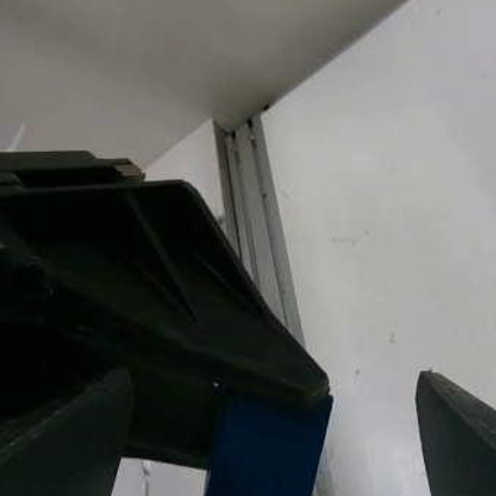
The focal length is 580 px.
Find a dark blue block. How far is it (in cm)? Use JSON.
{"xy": [267, 449], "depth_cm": 16.0}
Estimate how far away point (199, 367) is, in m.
0.148
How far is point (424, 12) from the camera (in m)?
0.627
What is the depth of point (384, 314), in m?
0.495
